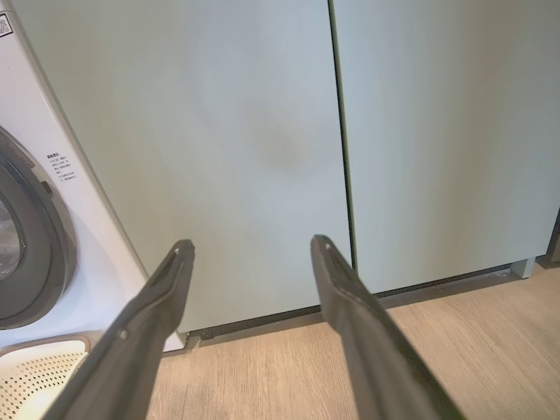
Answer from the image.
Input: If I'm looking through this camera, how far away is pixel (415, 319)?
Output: approximately 656 mm
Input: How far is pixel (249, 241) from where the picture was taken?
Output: approximately 525 mm
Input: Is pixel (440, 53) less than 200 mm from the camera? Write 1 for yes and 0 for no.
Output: 0
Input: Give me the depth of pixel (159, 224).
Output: approximately 482 mm
